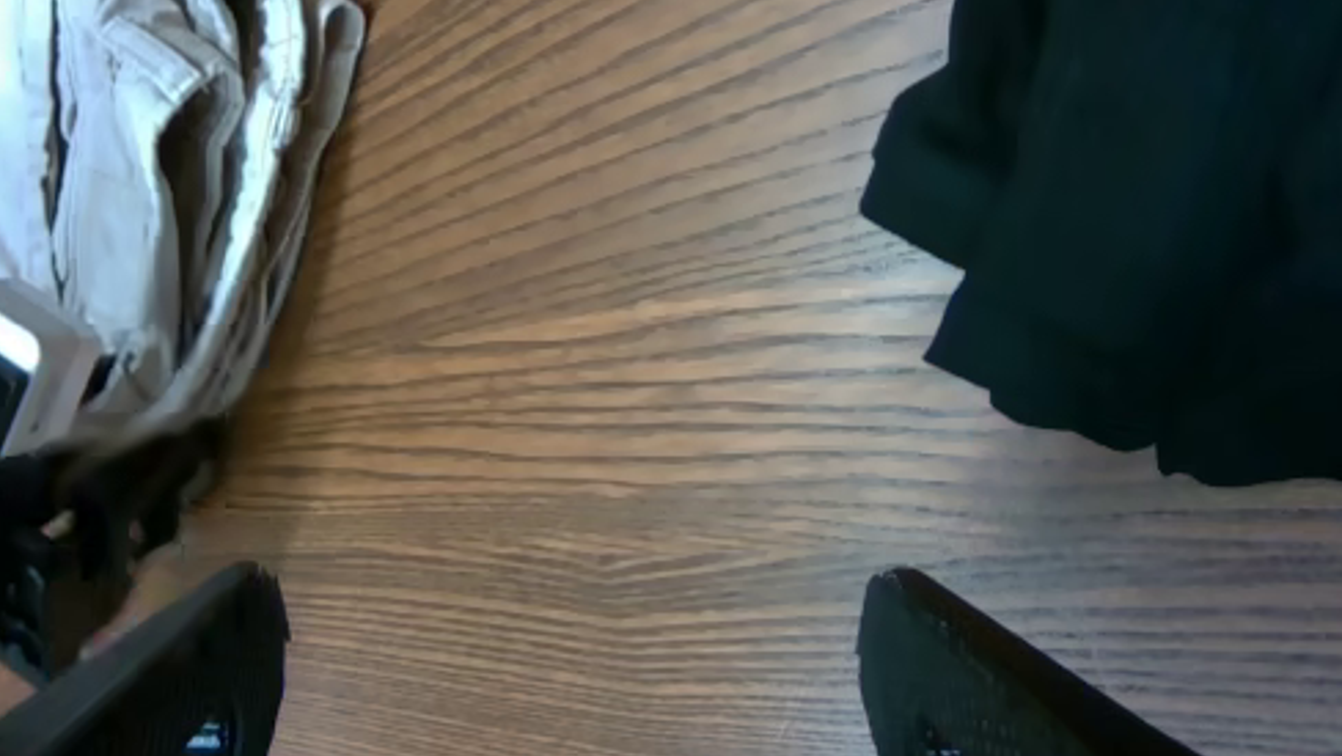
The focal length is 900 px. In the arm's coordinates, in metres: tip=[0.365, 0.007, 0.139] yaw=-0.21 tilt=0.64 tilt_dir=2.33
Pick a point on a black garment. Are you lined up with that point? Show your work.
Black garment: at (1238, 127)
Going straight down, the gripper lands at: (885, 386)
Error right in the picture ≈ 0.065 m
Error up in the picture ≈ 0.058 m
Picture right, in the arm's axes = (cos(yaw), sin(yaw)) = (cos(-0.21), sin(-0.21)) = (0.978, -0.208)
Picture up, in the arm's axes = (-sin(yaw), cos(yaw)) = (0.208, 0.978)
Move = error right · picture right + error up · picture up = 0.065 · (0.978, -0.208) + 0.058 · (0.208, 0.978) = (0.076, 0.043) m
Goal = tip + move = (0.365, 0.007) + (0.076, 0.043) = (0.441, 0.050) m
Distance to move = √(0.076² + 0.043²) = 0.087 m
Lined up (within 0.02 m)? 0.087 ≥ 0.02, so no
